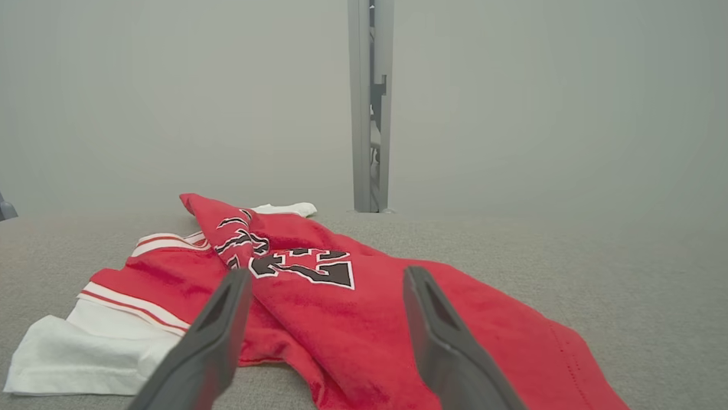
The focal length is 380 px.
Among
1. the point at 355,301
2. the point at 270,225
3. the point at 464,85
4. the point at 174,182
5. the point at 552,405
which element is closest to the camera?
the point at 552,405

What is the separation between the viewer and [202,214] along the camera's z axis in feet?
1.205

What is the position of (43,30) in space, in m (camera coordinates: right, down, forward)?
(-0.653, -0.359, 0.704)

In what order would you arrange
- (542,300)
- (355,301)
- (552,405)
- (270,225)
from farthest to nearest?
(270,225) → (542,300) → (355,301) → (552,405)

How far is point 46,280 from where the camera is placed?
0.323 metres

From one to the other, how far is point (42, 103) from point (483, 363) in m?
1.050

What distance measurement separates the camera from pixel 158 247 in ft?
1.090

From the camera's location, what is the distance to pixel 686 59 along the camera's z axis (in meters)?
0.613

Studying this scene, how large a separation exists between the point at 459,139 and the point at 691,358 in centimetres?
50.1

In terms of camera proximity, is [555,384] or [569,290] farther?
[569,290]

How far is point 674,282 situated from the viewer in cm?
34.3

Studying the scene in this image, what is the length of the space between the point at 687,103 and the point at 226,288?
78.5 centimetres

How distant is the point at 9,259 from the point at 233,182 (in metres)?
0.459

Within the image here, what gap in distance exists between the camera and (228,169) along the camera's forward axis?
0.788 meters

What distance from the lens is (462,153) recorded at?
71.8 cm

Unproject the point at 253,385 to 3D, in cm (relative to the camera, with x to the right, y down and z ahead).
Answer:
(-6.7, 11.1, 22.5)

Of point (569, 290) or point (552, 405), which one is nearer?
point (552, 405)

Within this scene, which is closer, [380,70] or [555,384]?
[555,384]

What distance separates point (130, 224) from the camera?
1.468 ft

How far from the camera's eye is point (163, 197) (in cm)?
83.1

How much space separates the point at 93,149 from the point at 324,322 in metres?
0.847

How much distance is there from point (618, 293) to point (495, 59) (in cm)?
44.6

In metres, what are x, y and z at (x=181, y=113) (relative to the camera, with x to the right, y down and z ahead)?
(-0.373, -0.188, 0.747)
